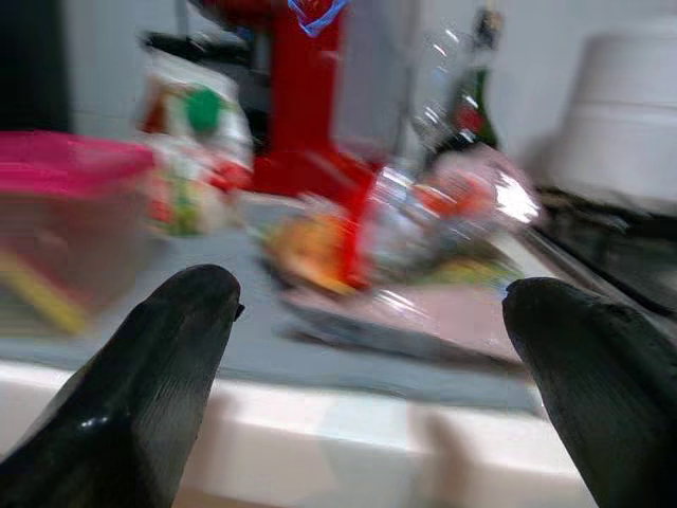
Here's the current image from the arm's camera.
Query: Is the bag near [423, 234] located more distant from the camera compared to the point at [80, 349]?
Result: yes
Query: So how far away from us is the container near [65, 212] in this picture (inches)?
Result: Its depth is about 5.8 in.
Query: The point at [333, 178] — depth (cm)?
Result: 46.5 cm or so.
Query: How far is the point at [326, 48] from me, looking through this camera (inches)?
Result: I'd estimate 16.6 in.
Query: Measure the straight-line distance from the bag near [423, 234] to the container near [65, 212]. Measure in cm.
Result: Roughly 14.2 cm.
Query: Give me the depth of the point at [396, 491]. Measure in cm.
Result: Around 14.2 cm.
